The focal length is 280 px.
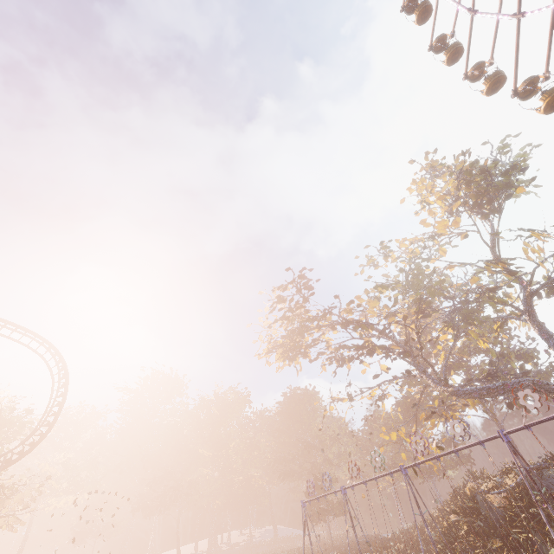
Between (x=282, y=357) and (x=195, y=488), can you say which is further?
(x=195, y=488)

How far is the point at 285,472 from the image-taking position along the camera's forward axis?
54062 mm

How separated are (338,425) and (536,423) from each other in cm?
6289

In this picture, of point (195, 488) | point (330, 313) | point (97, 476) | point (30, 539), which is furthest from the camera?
point (30, 539)

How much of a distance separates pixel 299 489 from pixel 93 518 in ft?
154

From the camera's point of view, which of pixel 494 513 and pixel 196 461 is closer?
pixel 494 513

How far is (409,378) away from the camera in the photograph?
45.0 meters

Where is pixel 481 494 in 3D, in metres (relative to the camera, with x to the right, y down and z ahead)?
(13.42, 14.27, 18.16)

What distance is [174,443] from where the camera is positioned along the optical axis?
65.9m

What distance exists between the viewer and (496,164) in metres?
29.5

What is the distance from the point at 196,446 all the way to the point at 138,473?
13402 millimetres

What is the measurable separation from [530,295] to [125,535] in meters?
84.4

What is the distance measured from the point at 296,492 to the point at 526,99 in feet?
288

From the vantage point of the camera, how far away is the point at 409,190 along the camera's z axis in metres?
36.5

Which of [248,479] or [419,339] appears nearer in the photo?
[419,339]

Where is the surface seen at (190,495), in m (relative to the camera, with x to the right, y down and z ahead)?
(-17.90, 44.98, 57.00)

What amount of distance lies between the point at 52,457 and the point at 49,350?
45.1m

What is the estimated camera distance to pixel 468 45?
21359 millimetres

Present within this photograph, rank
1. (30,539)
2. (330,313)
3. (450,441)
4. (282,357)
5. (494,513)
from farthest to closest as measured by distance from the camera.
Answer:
(30,539) > (450,441) > (282,357) > (330,313) > (494,513)

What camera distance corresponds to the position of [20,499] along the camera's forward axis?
29.6 metres

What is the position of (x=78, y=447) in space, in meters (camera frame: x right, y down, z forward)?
(-42.09, 36.22, 58.69)

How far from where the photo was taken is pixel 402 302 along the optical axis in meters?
27.1

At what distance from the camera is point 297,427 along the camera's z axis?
197 feet
